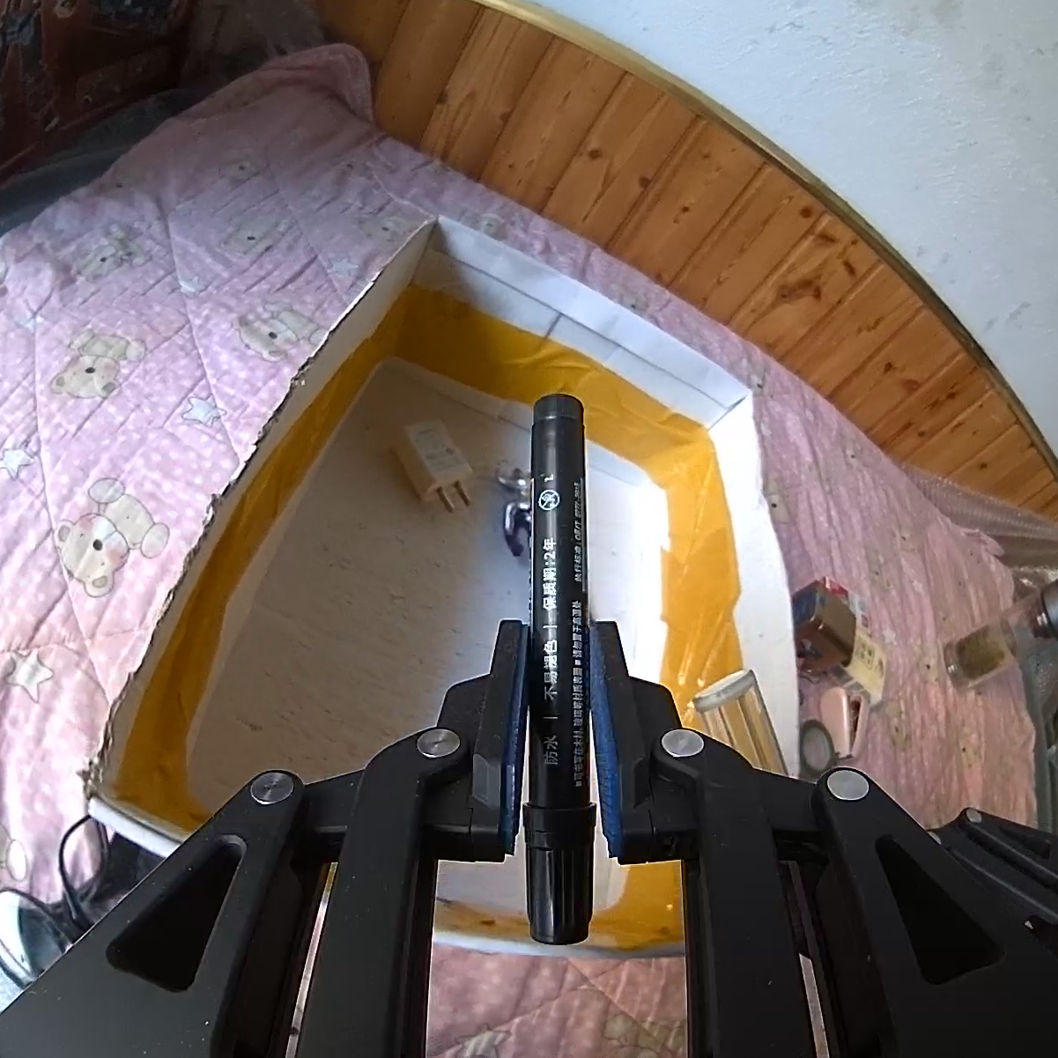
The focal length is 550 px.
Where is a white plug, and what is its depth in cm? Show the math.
Pixel: (435, 467)
Edges: (410, 481), (460, 452)
Span in pixels = sqrt((460 - 410)**2 + (481 - 452)**2) = 58 px
Actual span ~ 3.4 cm
Depth = focal length * actual span / span in pixels = 550 * 3.4 / 58 = 32.2 cm
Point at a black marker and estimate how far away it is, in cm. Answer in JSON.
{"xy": [558, 674], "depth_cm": 11.3}
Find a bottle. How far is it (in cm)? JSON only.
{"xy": [979, 662], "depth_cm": 49.4}
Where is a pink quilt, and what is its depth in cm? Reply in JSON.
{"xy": [102, 372], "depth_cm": 24.6}
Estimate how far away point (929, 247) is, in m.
0.498
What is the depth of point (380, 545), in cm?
28.6
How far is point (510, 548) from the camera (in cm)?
32.2
